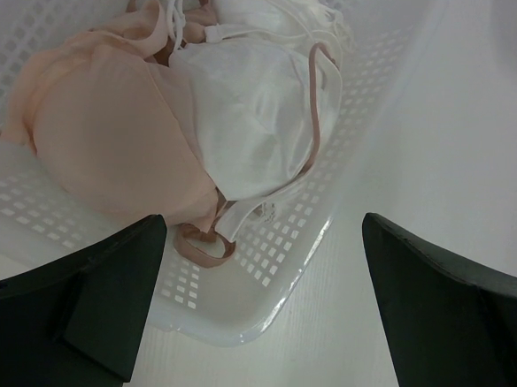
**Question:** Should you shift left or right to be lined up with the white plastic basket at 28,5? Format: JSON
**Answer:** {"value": "left"}

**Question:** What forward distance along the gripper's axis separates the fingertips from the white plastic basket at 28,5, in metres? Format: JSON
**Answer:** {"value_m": 0.145}

